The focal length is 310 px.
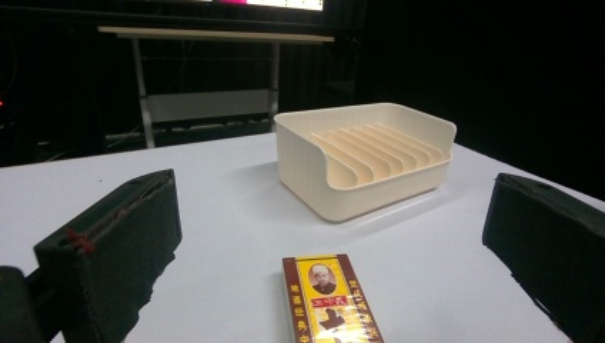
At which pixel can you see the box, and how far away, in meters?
[328, 300], 0.233 meters

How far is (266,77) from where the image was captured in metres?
2.190

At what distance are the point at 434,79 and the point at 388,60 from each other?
1.194ft

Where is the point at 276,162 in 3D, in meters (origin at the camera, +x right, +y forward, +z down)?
(-0.042, 0.493, -0.015)

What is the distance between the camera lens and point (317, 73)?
2.592 metres

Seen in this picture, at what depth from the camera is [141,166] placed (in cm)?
44.6

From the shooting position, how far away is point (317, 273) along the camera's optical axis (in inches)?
10.10

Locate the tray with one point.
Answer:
[364, 157]

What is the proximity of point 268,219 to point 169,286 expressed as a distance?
0.129 meters

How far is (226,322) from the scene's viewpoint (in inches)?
9.32

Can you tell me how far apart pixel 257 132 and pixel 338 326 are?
6.931 ft

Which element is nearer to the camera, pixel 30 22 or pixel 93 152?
pixel 30 22

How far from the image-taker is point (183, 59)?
1.756 metres

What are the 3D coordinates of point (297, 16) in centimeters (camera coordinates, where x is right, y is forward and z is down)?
(-3.5, 210.2, -105.8)

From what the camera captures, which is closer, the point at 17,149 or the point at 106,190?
the point at 106,190

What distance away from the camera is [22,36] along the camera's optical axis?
1486 mm

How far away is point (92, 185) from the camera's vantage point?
0.389 m

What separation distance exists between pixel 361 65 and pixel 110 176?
55.76 inches

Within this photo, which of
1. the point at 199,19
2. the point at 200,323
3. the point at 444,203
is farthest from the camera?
the point at 199,19
